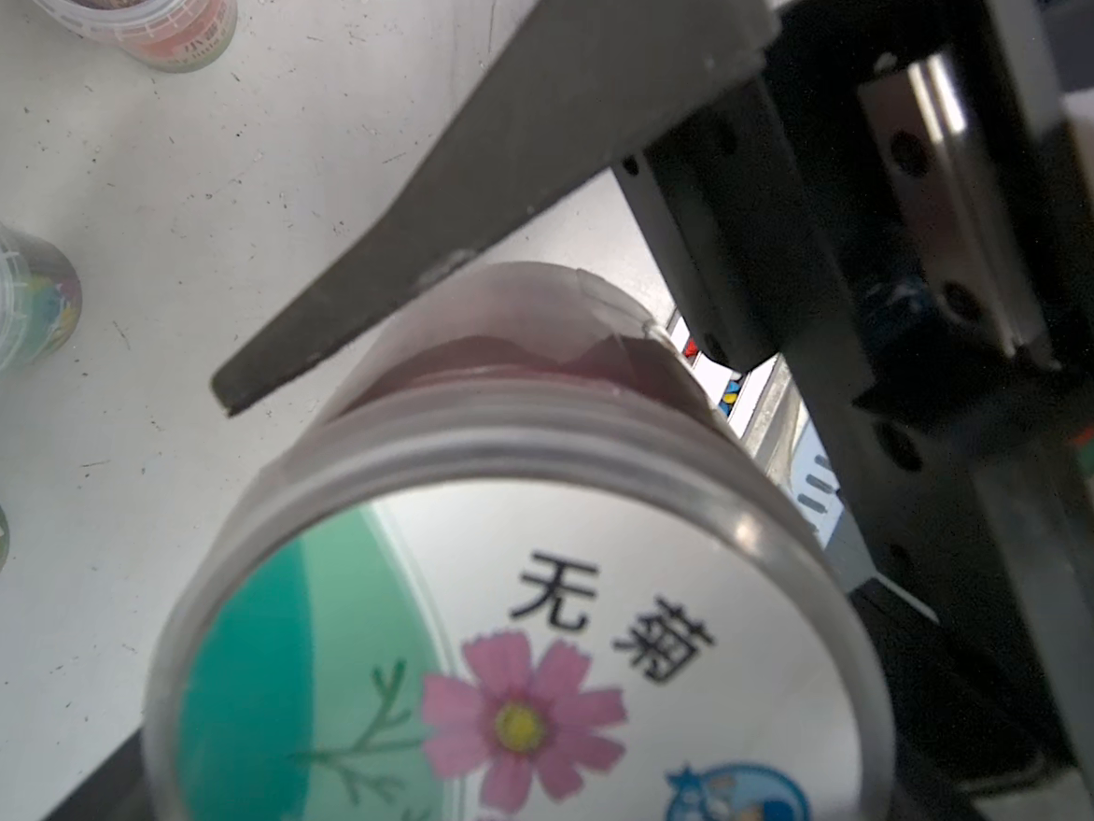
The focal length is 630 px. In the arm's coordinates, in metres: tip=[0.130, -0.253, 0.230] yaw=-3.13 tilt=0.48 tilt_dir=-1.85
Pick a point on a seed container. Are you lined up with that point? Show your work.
Seed container: pixel (513, 668)
Where the gripper would land: (519, 705)
Offset right in the image ≈ -0.004 m
Offset up in the image ≈ 0.020 m
Image right, in the arm's axes = (cos(yaw), sin(yaw)) = (cos(-3.13), sin(-3.13)) = (-1.000, -0.012)
Image up, in the arm's axes = (-sin(yaw), cos(yaw)) = (0.012, -1.000)
Move = offset right × image right + offset up × image up = -0.004 × (-1.000, -0.012) + 0.020 × (0.012, -1.000) = (0.004, -0.020) m
Target = tip + move = (0.130, -0.253) + (0.004, -0.020) = (0.134, -0.273) m
Distance to move = √(0.004² + (-0.020)²) = 0.02040 m
Lined up (within 0.02 m)? 0.02040 ≥ 0.02, so no
